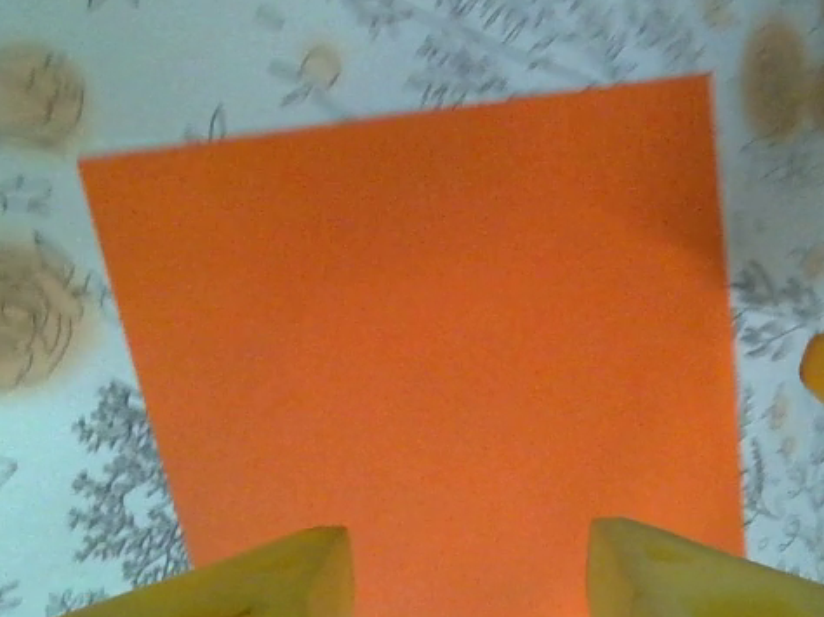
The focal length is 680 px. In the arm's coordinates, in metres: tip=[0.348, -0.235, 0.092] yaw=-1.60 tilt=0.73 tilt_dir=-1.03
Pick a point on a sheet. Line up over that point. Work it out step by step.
Sheet: pixel (418, 306)
Where the gripper would land: (272, 439)
Gap right in the image ≈ 0.039 m
Gap up in the image ≈ 0.028 m
Image right, in the arm's axes = (cos(yaw), sin(yaw)) = (cos(-1.60), sin(-1.60)) = (-0.029, -1.000)
Image up, in the arm's axes = (-sin(yaw), cos(yaw)) = (1.000, -0.029)
Move = gap right × image right + gap up × image up = 0.039 × (-0.029, -1.000) + 0.028 × (1.000, -0.029) = (0.027, -0.040) m
Target = tip + move = (0.348, -0.235) + (0.027, -0.040) = (0.375, -0.275) m
Length of the move = √(0.027² + (-0.040)²) = 0.048 m
Lined up before moving (within 0.02 m)? 0.048 ≥ 0.02, so no
